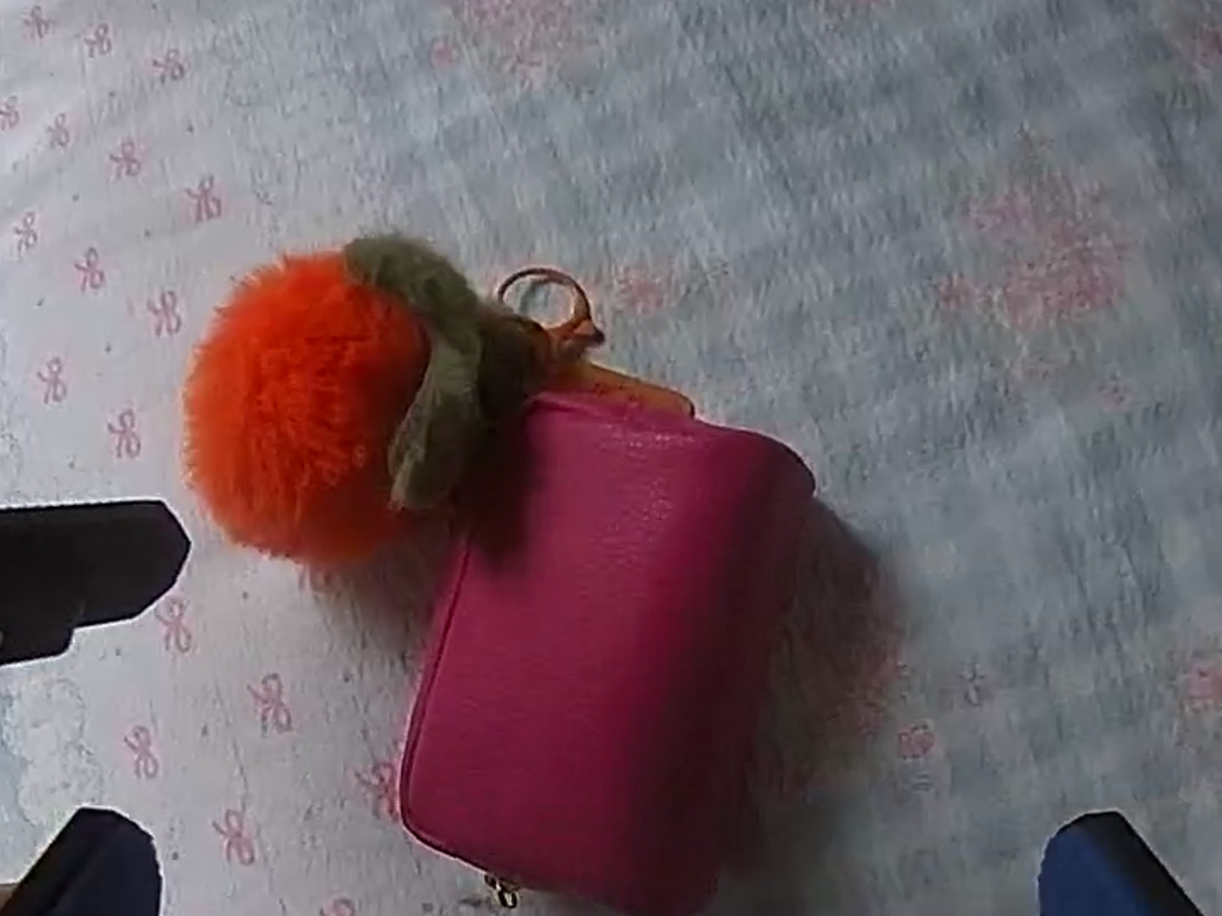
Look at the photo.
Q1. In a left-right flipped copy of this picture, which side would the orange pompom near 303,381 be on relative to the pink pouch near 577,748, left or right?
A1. right

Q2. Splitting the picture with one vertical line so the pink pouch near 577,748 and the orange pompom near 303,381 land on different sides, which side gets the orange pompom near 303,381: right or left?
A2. left

